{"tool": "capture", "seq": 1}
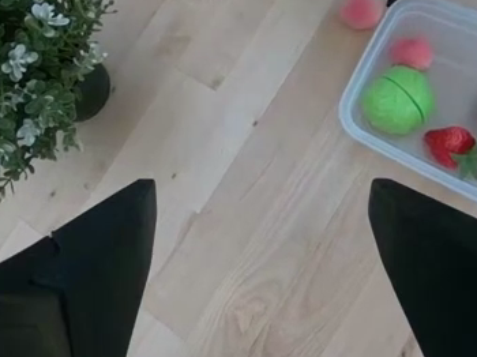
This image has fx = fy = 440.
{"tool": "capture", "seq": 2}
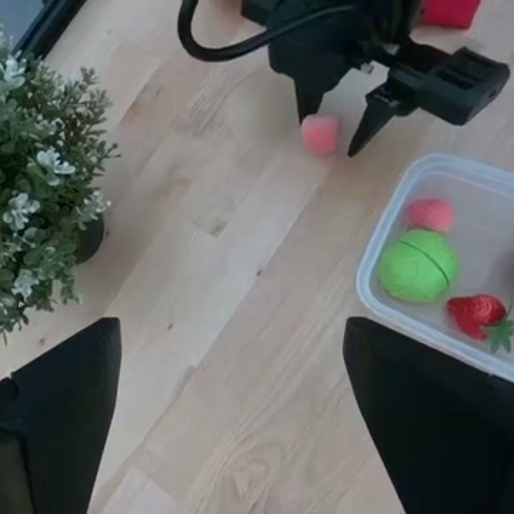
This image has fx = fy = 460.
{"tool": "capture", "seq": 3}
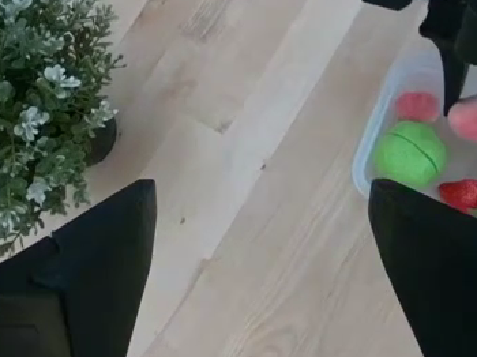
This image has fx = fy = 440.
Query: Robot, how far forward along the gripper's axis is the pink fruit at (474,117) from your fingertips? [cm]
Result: Moving straight along its axis, the tool tip reaches the level of the pink fruit at (474,117) after 19.0 cm.
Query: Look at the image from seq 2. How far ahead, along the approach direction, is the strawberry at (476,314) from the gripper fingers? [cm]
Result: The approach-axis offset between the TCP and the strawberry at (476,314) is 18.5 cm.
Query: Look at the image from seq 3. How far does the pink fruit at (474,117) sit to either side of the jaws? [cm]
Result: The lateral shift required before the jaws line up with the pink fruit at (474,117) is 16.1 cm right.
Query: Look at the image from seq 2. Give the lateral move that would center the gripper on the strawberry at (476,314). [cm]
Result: The lateral offset of the strawberry at (476,314) from the gripper fingertips is 18.1 cm right.
